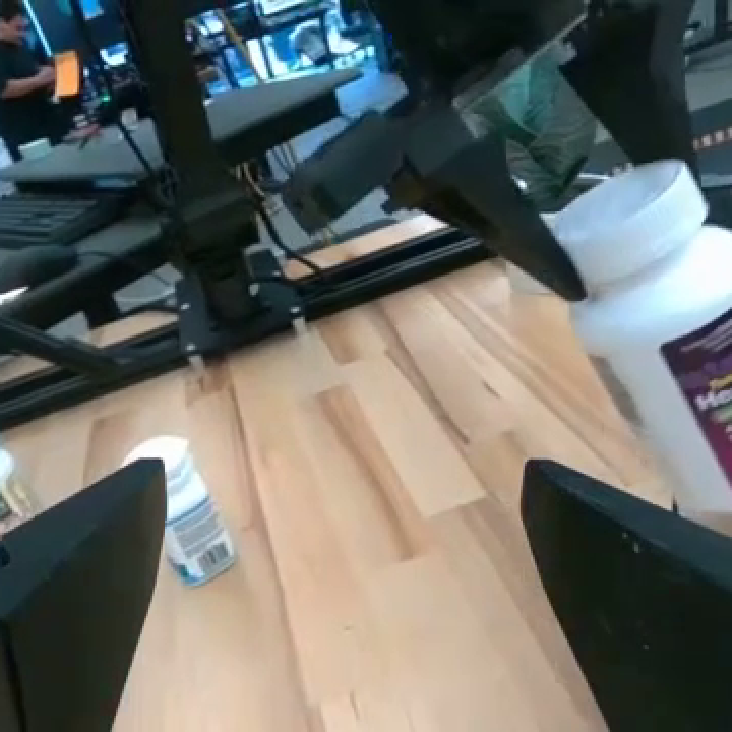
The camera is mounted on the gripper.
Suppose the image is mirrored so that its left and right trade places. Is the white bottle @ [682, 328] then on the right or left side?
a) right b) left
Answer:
b
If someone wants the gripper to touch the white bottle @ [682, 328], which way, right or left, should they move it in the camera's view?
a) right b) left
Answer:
a
